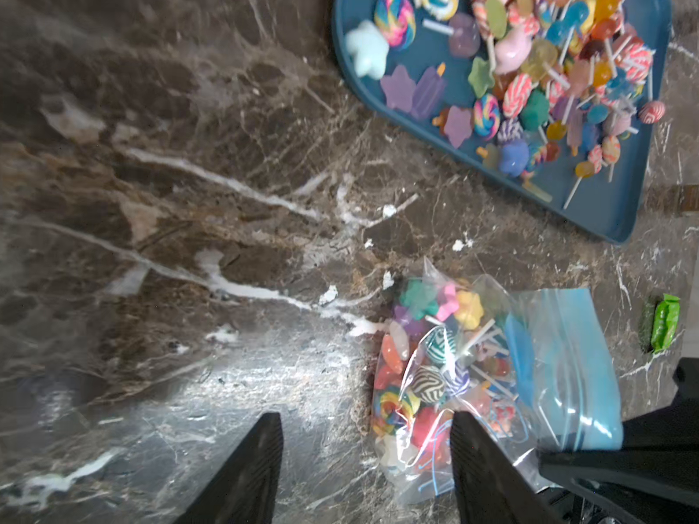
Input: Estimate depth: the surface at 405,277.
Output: Approximately 18.5 centimeters
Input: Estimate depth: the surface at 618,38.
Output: Approximately 22.6 centimeters
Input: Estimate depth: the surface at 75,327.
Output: Approximately 11.4 centimeters
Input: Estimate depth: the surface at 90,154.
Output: Approximately 11.2 centimeters
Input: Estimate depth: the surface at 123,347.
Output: Approximately 12.2 centimeters
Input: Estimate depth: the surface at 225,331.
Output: Approximately 13.9 centimeters
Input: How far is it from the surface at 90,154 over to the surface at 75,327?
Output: Approximately 6.0 centimeters
